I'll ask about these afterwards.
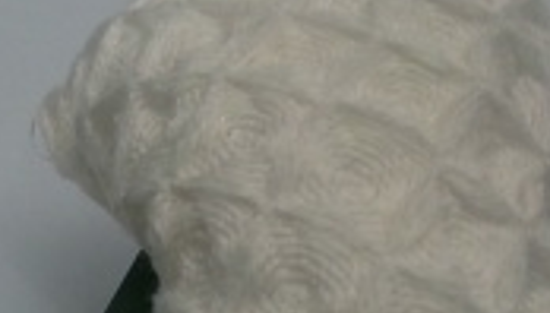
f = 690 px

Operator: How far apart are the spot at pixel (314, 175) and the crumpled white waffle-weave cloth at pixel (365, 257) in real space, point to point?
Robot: ~1.0 centimetres
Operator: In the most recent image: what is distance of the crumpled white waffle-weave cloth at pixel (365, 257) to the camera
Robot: ~6.3 centimetres
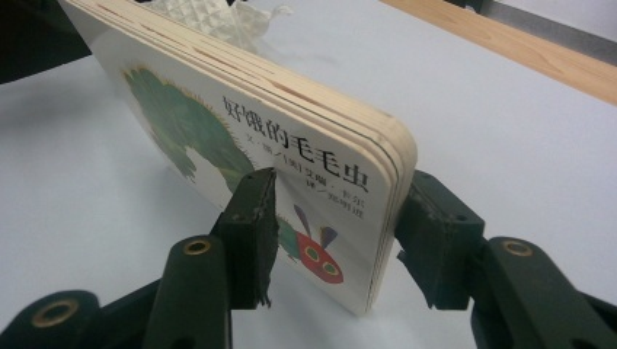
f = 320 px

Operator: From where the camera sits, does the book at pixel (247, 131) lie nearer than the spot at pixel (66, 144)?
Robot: Yes
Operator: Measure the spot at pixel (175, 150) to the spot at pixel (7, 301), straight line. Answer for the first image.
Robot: ~8.1 centimetres
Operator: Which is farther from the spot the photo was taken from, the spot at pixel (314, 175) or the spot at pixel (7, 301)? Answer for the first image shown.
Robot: The spot at pixel (7, 301)
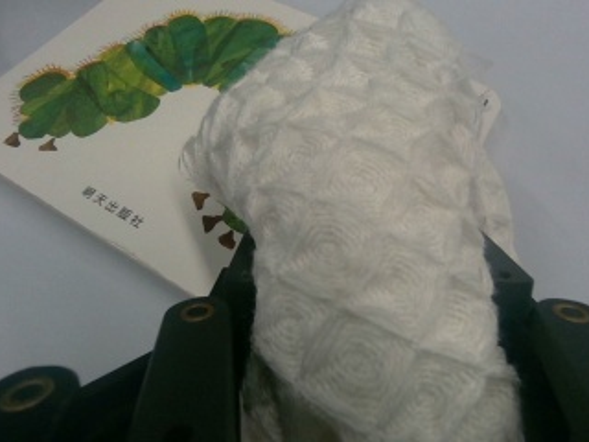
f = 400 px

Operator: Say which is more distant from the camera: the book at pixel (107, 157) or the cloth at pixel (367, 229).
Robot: The book
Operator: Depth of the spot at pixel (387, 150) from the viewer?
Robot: ~7.0 centimetres
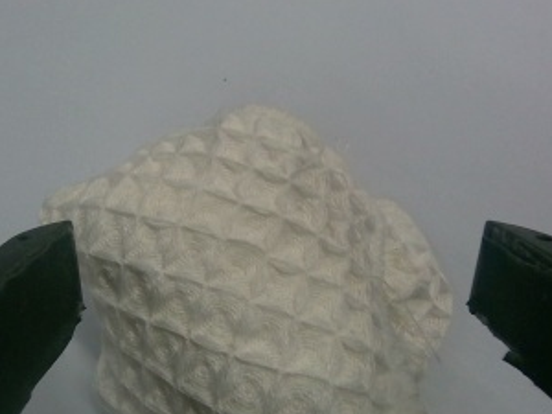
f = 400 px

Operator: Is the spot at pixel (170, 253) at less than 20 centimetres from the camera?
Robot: Yes
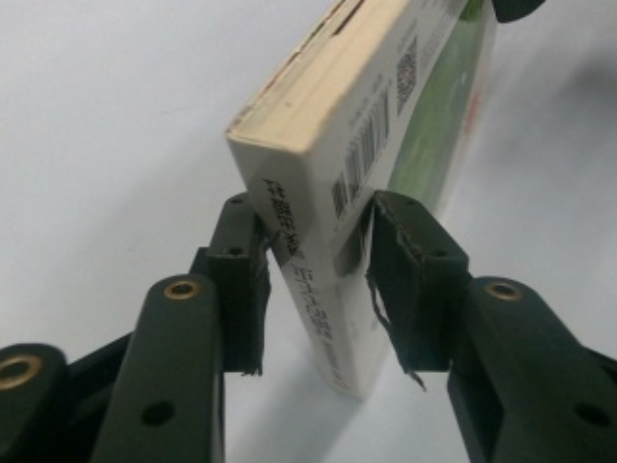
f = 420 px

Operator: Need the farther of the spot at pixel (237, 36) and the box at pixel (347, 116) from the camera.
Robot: The spot at pixel (237, 36)
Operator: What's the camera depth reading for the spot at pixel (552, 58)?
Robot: ~28.7 centimetres
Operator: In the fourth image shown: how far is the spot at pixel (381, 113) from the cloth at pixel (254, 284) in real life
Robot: ~15.2 centimetres
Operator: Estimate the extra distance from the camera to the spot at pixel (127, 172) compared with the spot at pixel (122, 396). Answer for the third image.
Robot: ~7.7 centimetres
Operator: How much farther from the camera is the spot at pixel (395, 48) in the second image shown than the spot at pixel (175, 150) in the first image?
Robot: 25.6 centimetres
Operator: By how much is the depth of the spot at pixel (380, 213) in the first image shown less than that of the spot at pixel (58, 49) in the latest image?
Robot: 18.5 centimetres
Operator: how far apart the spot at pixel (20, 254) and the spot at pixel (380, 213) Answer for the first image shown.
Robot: ~9.9 centimetres
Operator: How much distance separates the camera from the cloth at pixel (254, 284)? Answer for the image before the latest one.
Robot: ~8.4 centimetres
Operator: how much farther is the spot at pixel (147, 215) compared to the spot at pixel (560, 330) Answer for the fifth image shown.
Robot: ~13.3 centimetres
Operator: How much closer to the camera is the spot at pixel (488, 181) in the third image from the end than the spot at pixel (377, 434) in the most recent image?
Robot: 7.2 centimetres
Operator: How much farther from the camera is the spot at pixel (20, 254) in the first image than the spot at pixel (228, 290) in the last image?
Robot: 6.1 centimetres
